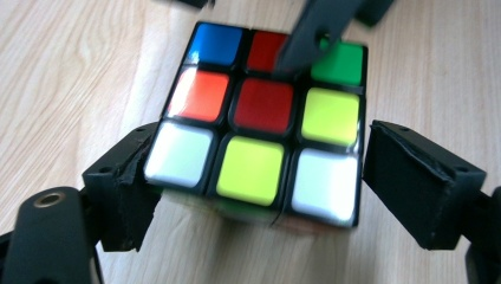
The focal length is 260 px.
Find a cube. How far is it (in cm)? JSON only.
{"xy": [260, 127], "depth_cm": 6.3}
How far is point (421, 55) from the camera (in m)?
0.15
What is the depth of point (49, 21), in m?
0.16
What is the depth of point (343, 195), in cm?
5.7
